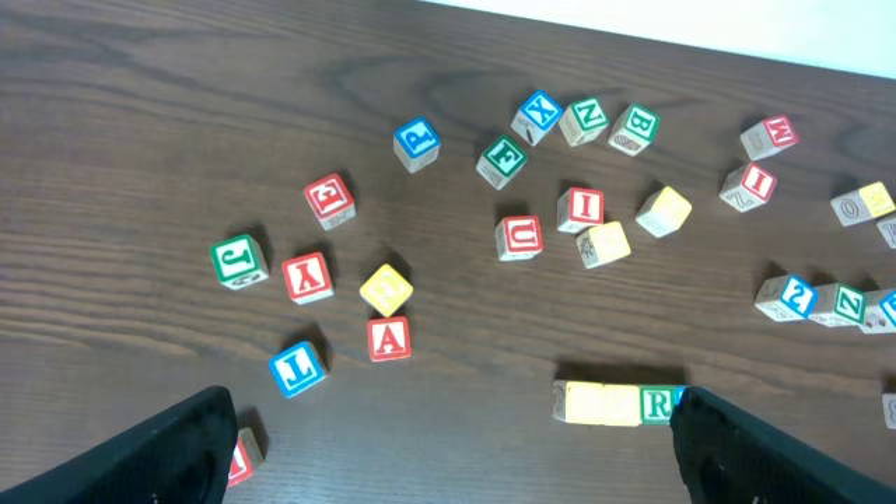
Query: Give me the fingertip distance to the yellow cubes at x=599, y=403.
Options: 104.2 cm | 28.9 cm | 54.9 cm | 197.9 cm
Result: 28.9 cm
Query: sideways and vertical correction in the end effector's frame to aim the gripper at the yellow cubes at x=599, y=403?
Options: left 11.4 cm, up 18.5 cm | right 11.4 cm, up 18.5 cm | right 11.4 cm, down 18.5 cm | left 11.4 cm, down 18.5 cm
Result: right 11.4 cm, down 18.5 cm
